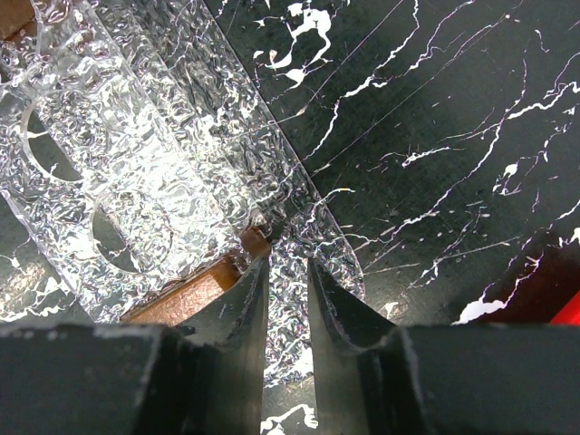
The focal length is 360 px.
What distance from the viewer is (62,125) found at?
209mm

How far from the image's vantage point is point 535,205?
0.201 m

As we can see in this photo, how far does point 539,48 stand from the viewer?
0.186m

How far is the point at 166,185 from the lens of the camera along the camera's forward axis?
0.211 metres

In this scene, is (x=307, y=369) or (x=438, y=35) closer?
(x=438, y=35)

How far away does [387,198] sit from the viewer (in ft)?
0.673

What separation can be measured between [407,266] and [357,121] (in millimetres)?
90

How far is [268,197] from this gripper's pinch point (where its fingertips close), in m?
0.070

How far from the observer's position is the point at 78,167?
0.213 m

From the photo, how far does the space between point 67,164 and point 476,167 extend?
241mm

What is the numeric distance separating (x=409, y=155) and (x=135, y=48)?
16.6cm

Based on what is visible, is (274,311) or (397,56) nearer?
(397,56)

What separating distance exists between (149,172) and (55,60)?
0.082 meters

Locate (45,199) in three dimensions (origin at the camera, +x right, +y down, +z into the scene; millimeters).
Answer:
(-155, -13, 219)

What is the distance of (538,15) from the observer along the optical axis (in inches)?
7.20

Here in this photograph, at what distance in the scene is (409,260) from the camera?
211 millimetres

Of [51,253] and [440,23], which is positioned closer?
[440,23]

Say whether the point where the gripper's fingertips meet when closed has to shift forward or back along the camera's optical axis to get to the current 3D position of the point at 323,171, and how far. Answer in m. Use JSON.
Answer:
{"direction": "forward", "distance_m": 0.056}

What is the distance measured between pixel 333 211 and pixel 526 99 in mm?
121

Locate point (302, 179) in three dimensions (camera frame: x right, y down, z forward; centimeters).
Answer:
(0.5, -2.4, 20.6)

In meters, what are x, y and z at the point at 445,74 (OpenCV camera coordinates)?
(0.082, -0.079, 0.191)

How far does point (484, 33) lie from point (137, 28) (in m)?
0.189

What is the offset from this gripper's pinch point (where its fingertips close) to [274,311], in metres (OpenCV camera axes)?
(-0.010, 0.037, 0.073)

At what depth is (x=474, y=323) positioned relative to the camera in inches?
8.49

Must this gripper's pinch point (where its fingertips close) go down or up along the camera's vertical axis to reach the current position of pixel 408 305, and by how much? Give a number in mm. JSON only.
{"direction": "down", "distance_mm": 32}
